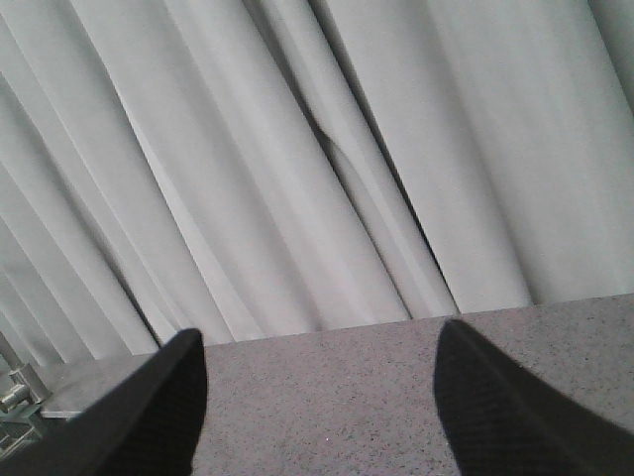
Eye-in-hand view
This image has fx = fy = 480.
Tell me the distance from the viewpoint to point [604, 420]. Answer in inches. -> 2.9 in from the camera.
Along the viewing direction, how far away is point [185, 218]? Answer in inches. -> It's roughly 31.7 in from the lens.
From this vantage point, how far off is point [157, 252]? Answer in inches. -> Its depth is about 35.1 in.
